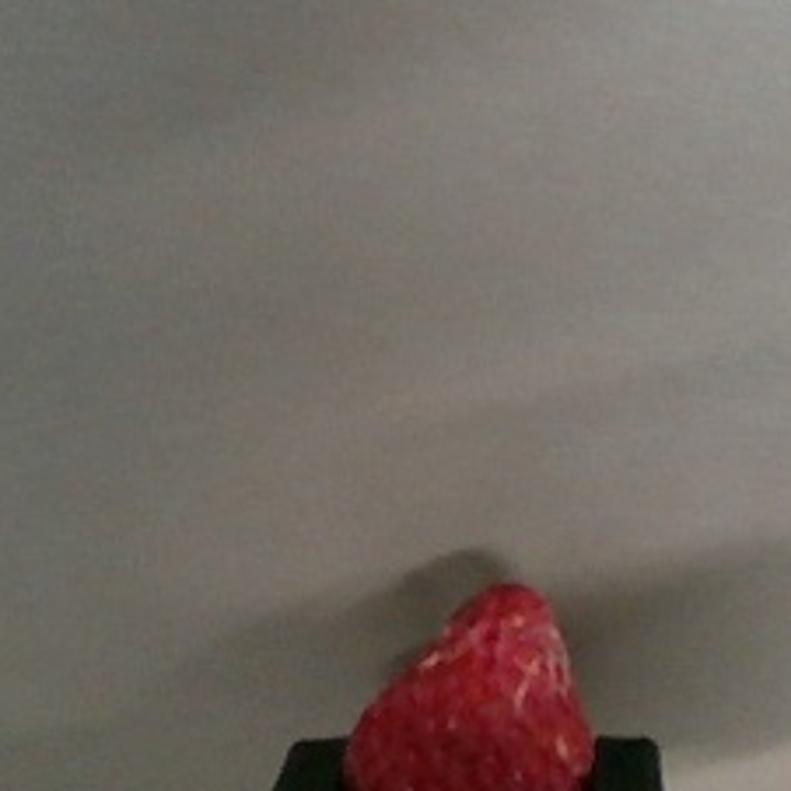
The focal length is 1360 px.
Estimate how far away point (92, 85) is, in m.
0.136
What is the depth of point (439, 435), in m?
0.157
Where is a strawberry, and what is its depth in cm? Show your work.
Location: (470, 750)
Edges: (344, 764), (589, 764)
Size in the image = 589 - 344 = 245 px
Physical size: about 2.6 cm
Distance = focal length * physical size / size in the image = 1360 * 2.6 / 245 = 14.4 cm
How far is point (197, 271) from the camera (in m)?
0.146
